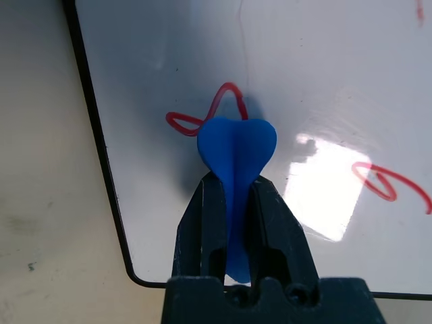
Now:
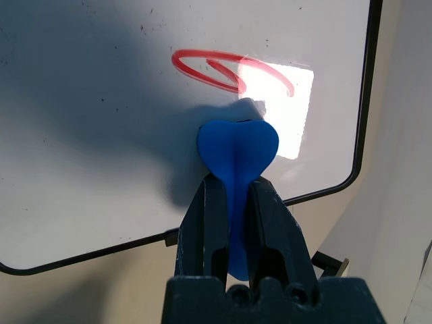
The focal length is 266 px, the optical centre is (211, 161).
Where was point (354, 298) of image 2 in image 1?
on the gripper
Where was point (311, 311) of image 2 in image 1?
on the gripper
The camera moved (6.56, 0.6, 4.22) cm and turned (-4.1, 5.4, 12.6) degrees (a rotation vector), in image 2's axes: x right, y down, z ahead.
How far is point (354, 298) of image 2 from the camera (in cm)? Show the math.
Same point in image 1: it moves with the camera, so can't triangulate
Estimated depth ~ 6.0 cm
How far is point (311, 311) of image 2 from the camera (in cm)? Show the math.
Same point in image 1: it moves with the camera, so can't triangulate
Estimated depth ~ 5.8 cm
